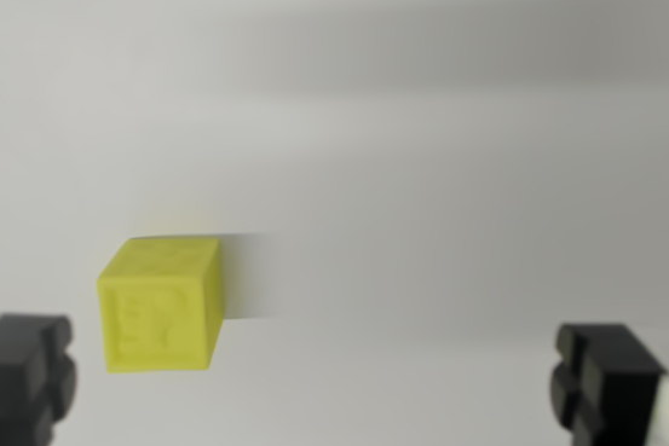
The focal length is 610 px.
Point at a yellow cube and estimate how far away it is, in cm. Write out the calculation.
Location: (160, 293)
Edges: (158, 238), (163, 369)
Span in pixels = √((163 − 158)² + (369 − 238)²) = 131 px
True span ≈ 7.4 cm
Depth = focal length × true span ÷ span in pixels = 610 × 7.4 ÷ 131 = 34.5 cm
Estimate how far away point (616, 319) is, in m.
0.374
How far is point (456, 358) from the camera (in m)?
0.380
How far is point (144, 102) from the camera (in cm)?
34.3
